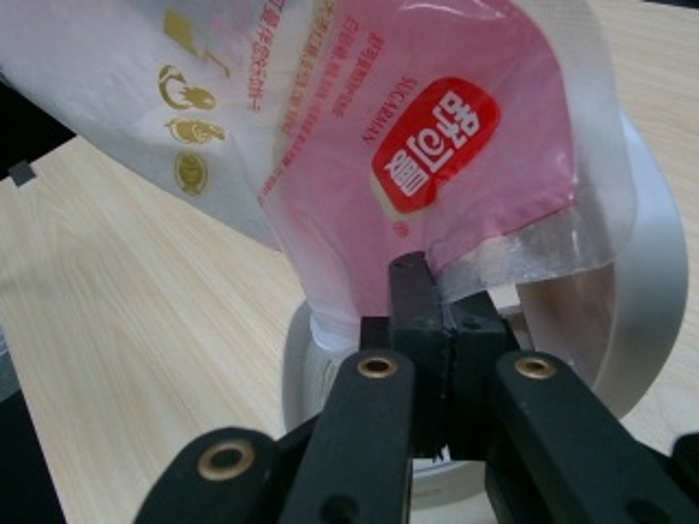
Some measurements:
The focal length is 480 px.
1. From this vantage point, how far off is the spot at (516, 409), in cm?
6.3 centimeters
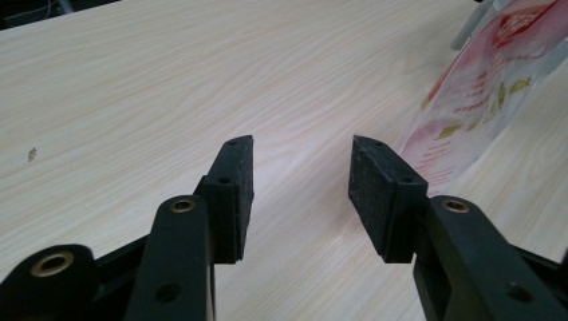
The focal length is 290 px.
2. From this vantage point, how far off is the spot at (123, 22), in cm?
38.6 centimeters
